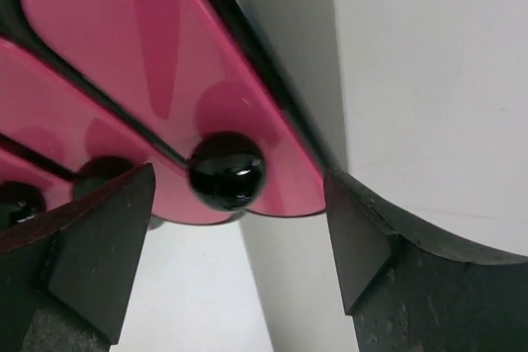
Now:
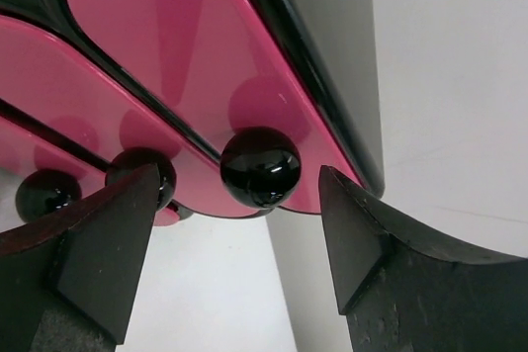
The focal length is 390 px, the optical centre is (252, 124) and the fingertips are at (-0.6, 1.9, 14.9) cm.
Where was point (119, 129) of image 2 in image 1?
[84, 138]
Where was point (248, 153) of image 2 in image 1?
[214, 158]
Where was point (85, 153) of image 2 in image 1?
[50, 164]
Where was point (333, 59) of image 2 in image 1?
[294, 62]
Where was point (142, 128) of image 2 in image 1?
[109, 136]
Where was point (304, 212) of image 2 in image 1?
[278, 215]
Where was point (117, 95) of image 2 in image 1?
[80, 103]
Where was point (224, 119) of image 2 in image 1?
[190, 124]
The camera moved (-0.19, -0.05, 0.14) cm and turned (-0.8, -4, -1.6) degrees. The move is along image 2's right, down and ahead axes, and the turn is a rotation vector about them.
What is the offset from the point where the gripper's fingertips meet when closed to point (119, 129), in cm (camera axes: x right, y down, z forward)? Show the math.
Same point in image 1: (84, 138)
Lens distortion: small
Corrected for the turn = (84, 138) rotated by (0.8, 4, 1.6) degrees = (115, 128)
Parallax in x = 115 − 119 = -4 px, too small to triangulate
Depth ≈ 15.5 cm
Right of the camera = (x − centre x) × depth / focal length = (119 − 252) × 15.5 / 390 = -5.3 cm
Down from the camera = (y − centre y) × depth / focal length = (129 − 124) × 15.5 / 390 = 0.2 cm
From the fingertips = (right, down, depth) − fingertips = (-5.3, 0.2, 15.5) − (-0.6, 1.9, 14.9) = (-4.7, -1.7, 0.6) cm
Between the fingers? no
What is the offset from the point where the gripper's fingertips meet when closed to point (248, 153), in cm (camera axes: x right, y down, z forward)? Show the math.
Same point in image 1: (214, 158)
Lens distortion: small
Corrected for the turn = (214, 158) rotated by (0.8, 4, 1.6) degrees = (241, 152)
Parallax in x = 241 − 248 = -7 px, too small to triangulate
Depth ≈ 13.5 cm
Right of the camera = (x − centre x) × depth / focal length = (248 − 252) × 13.5 / 390 = -0.1 cm
Down from the camera = (y − centre y) × depth / focal length = (153 − 124) × 13.5 / 390 = 1.0 cm
From the fingertips = (right, down, depth) − fingertips = (-0.1, 1.0, 13.5) − (-0.6, 1.9, 14.9) = (0.5, -0.9, -1.4) cm
Between the fingers? maybe
